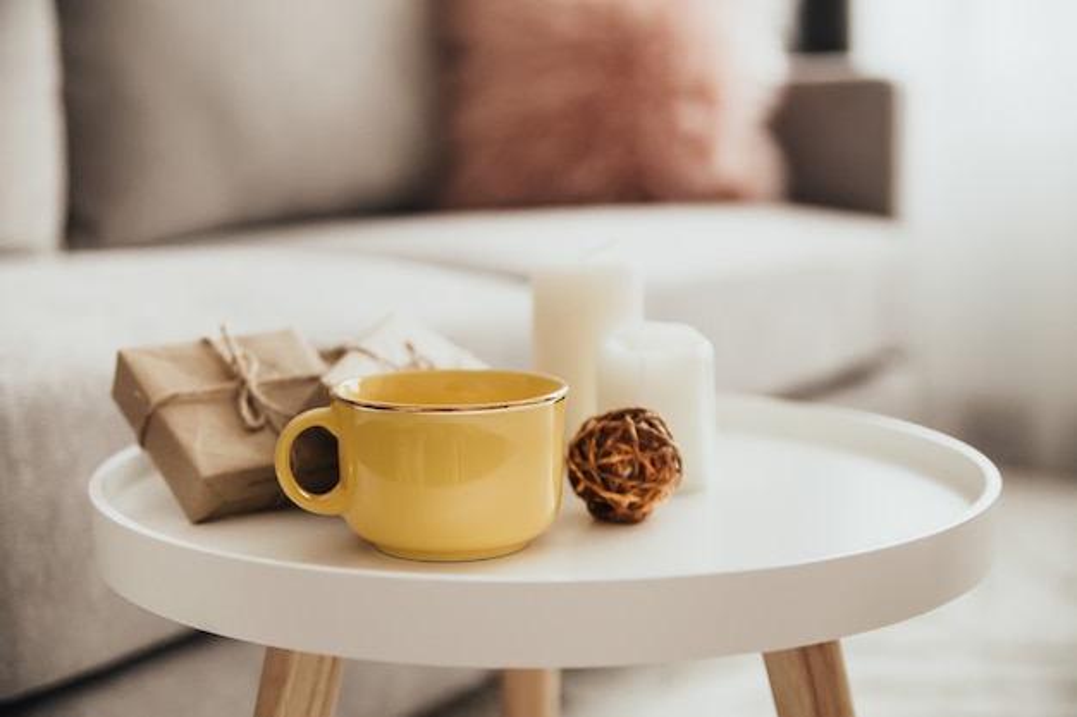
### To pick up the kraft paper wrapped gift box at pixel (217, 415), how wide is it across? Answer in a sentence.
It's about 4.0 inches across.

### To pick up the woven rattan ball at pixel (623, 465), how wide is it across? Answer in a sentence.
It's about 2.4 inches across.

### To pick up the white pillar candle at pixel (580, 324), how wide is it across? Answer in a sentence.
It's about 2.4 inches across.

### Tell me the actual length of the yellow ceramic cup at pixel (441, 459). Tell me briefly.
5.3 inches end to end.

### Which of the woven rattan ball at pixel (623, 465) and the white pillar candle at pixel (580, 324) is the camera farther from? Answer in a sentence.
The white pillar candle is deeper.

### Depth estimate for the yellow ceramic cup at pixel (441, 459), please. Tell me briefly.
About 35.1 inches.

